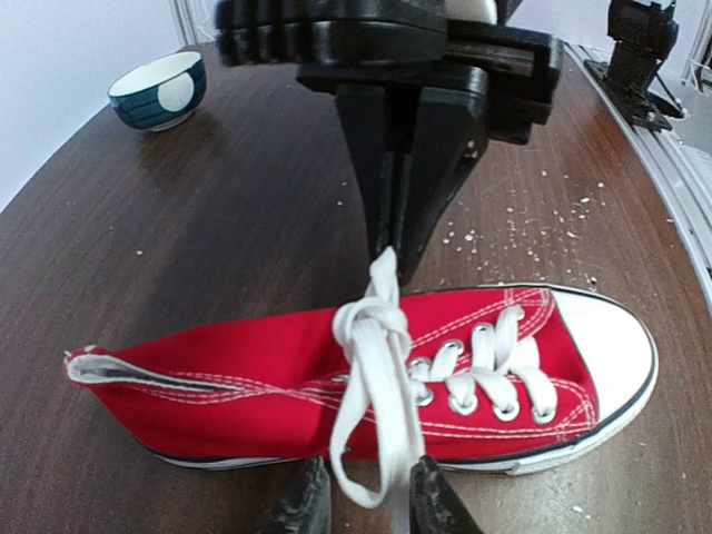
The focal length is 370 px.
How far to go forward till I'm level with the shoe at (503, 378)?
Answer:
roughly 3.4 centimeters
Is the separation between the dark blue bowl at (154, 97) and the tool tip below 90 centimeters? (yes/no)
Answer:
yes
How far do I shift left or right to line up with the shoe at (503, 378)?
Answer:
right by 4.7 centimeters
